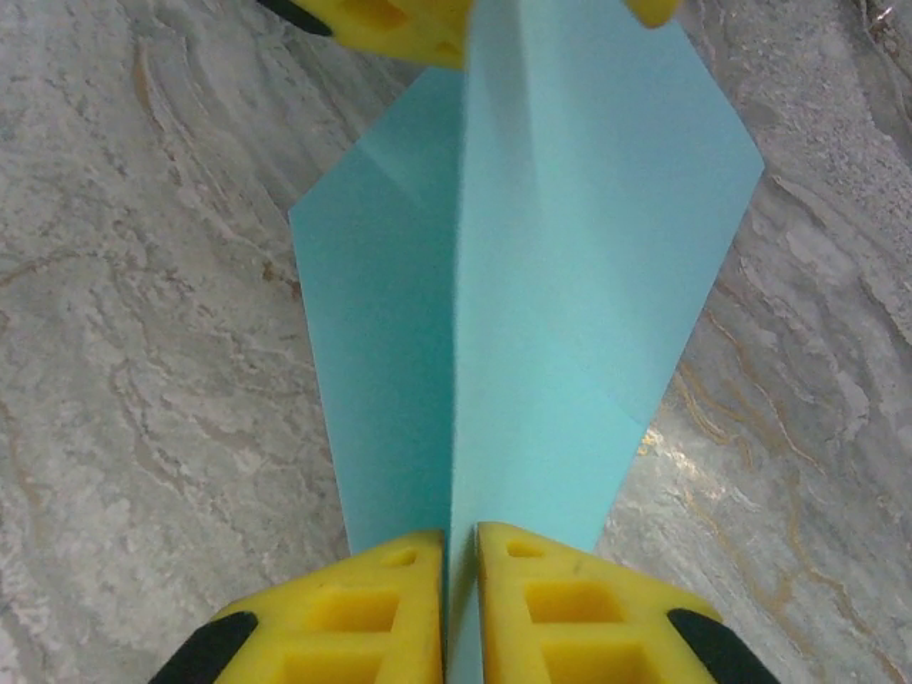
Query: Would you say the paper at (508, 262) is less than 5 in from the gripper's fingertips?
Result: yes
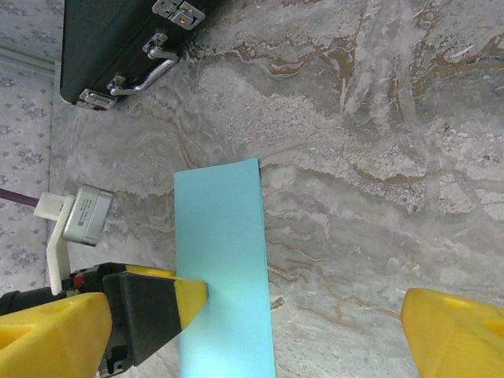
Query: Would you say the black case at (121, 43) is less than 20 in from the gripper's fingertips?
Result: yes
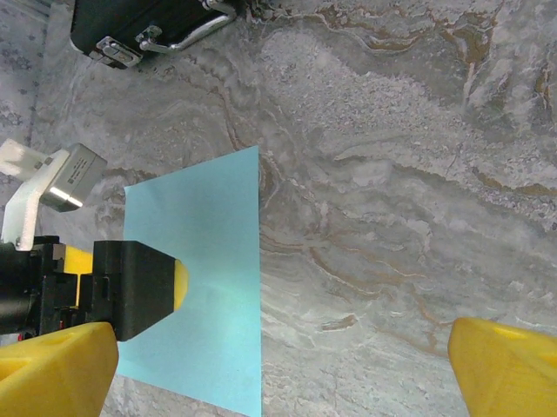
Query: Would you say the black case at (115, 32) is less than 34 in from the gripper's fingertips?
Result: yes
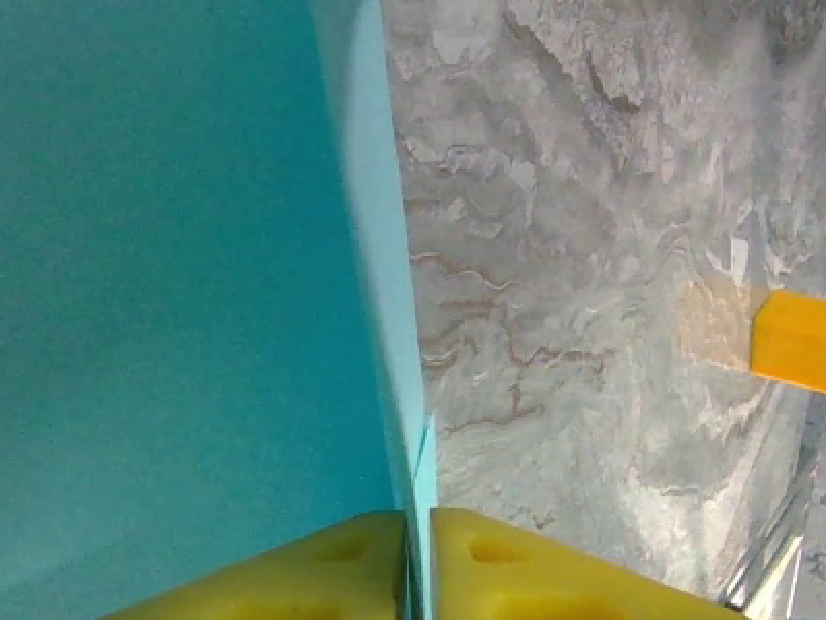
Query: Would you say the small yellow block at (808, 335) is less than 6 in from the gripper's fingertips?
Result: no
